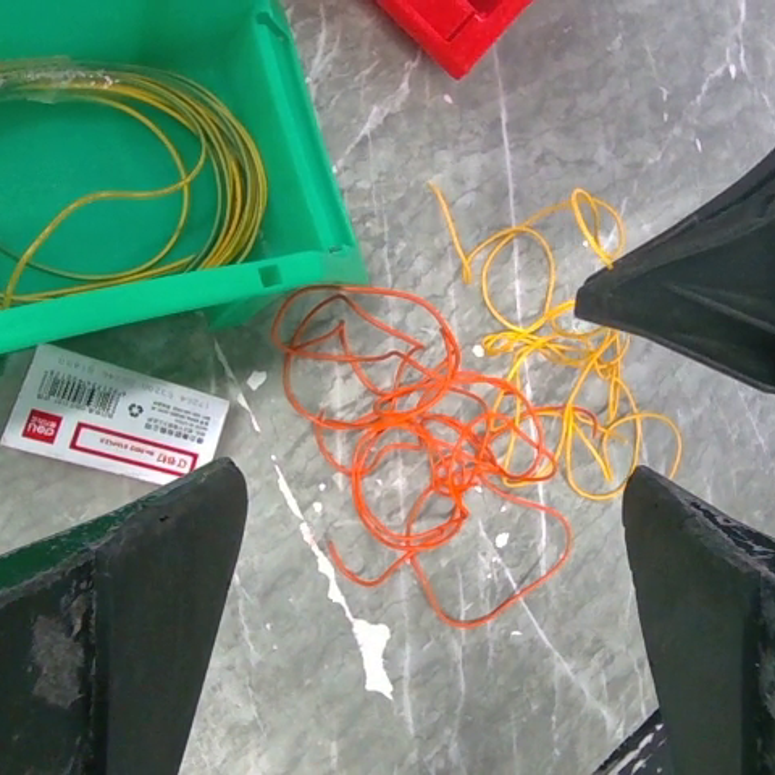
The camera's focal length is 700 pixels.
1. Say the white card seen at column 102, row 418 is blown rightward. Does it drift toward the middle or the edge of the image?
the middle
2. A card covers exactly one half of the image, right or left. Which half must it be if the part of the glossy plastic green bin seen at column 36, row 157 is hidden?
left
